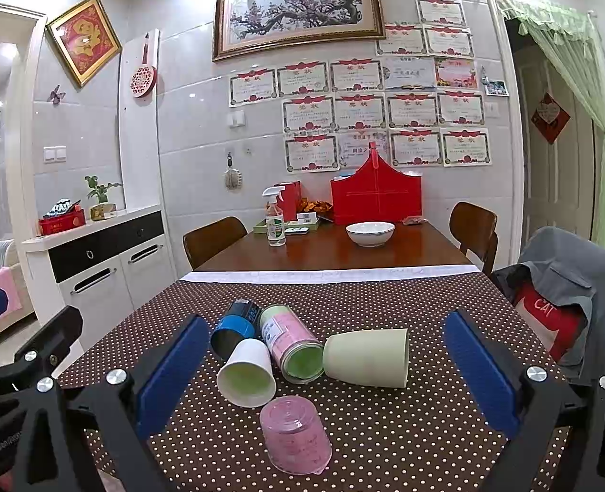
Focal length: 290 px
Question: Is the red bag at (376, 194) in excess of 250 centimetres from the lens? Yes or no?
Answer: No.

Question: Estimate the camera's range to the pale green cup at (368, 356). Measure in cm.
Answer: 33.4 centimetres.

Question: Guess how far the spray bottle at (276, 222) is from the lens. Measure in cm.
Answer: 107.6 centimetres.

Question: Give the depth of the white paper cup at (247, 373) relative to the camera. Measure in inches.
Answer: 13.9 inches.

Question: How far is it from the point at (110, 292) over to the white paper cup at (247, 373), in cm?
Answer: 129.2 centimetres.

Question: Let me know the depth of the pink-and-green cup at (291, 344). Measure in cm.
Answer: 37.5 centimetres.

